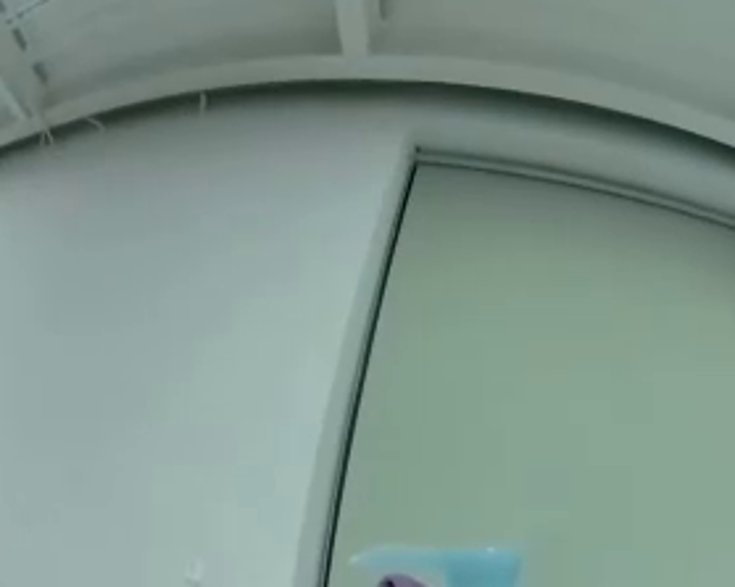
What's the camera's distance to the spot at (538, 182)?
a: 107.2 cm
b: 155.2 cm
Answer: b
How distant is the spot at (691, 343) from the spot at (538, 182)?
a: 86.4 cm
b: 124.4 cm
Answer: a
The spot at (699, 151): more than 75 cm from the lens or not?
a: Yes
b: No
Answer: a
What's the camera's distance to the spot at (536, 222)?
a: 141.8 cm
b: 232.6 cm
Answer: a
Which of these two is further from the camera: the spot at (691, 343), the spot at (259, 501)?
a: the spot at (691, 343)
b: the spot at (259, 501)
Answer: a
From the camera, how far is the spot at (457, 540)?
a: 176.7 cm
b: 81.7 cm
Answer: b
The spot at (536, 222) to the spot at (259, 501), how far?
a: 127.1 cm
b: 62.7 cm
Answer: a
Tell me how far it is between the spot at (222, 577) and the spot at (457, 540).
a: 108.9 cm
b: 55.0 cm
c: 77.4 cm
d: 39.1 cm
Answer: b
